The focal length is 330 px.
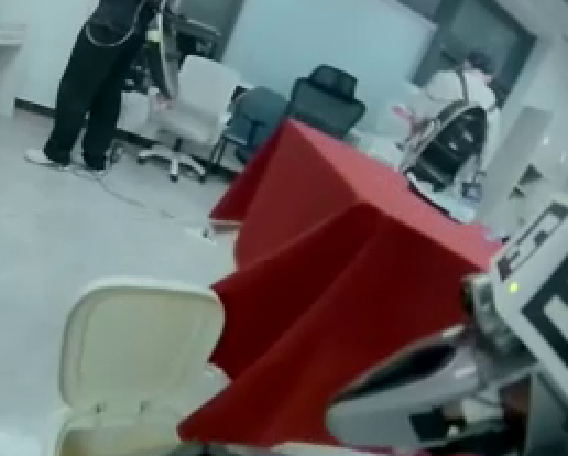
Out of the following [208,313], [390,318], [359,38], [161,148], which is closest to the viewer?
[390,318]

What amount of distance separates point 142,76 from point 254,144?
138.1 cm

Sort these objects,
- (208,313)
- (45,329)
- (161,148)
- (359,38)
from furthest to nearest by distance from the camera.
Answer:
(359,38)
(161,148)
(45,329)
(208,313)

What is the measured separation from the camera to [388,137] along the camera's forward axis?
266.9 centimetres

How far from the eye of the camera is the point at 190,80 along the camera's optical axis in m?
2.452

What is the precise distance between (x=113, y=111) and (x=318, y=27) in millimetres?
1968

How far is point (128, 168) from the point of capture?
2.134 metres

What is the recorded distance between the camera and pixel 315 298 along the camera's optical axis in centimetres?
31.8

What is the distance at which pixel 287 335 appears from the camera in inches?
12.51

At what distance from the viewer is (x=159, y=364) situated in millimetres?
391

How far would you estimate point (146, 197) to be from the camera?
1880 mm

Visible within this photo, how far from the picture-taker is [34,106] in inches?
90.61

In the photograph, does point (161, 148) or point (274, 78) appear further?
point (274, 78)

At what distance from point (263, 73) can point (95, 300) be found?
9.803ft

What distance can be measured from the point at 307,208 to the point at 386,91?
3150mm

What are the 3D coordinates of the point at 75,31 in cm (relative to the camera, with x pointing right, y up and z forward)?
(-152.9, 163.4, 216.5)

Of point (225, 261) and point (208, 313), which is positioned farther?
point (225, 261)

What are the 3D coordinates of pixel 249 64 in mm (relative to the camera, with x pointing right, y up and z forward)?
(-251, 1435, 2857)

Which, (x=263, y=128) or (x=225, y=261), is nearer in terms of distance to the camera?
(x=225, y=261)

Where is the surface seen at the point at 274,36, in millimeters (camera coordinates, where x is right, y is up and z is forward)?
(-28, 1663, 2801)

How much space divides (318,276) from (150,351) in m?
0.230

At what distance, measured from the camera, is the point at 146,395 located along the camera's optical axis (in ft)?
1.326

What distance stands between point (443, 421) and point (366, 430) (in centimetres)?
4.7
